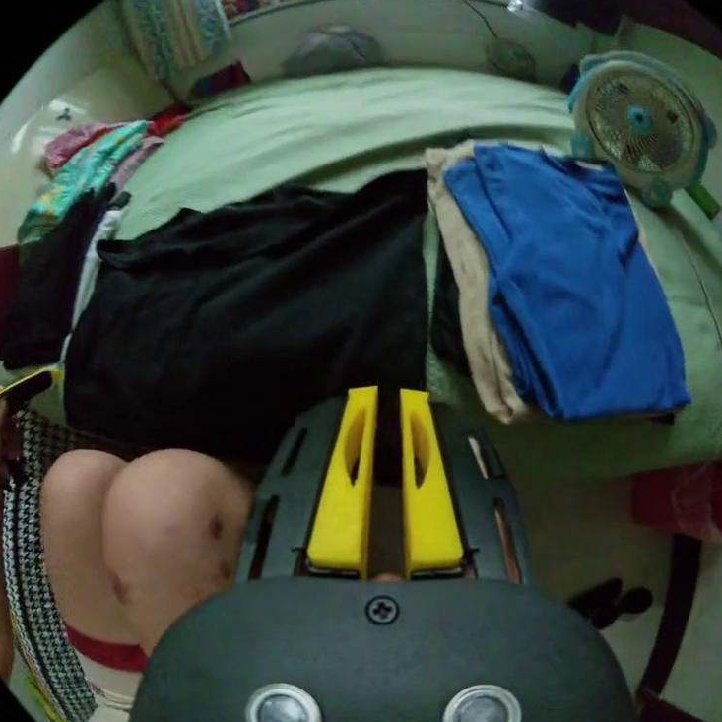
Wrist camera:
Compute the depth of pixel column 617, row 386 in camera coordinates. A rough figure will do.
6 inches
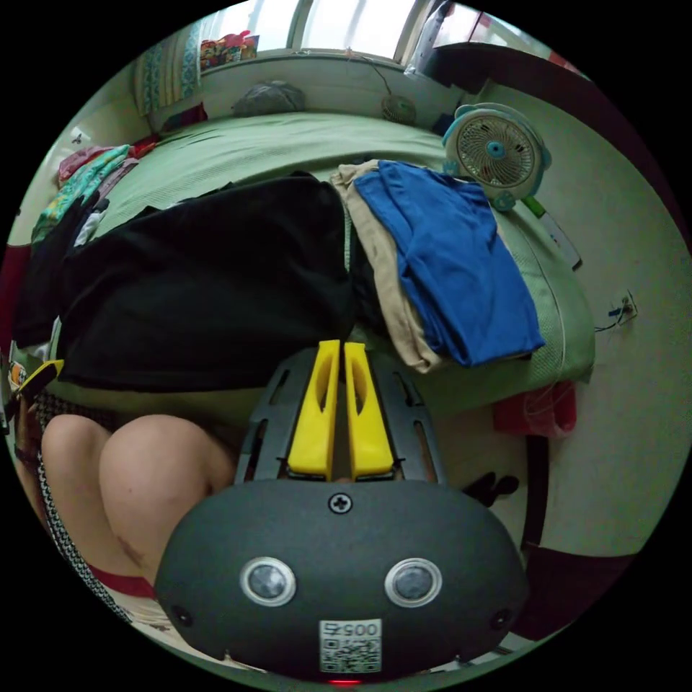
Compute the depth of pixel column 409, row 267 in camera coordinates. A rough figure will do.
7 inches
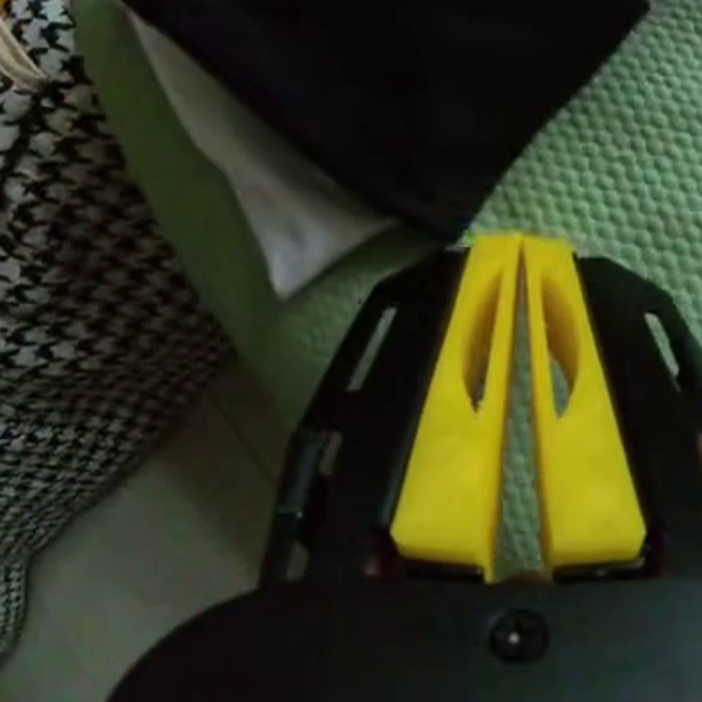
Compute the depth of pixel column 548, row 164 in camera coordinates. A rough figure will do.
7 inches
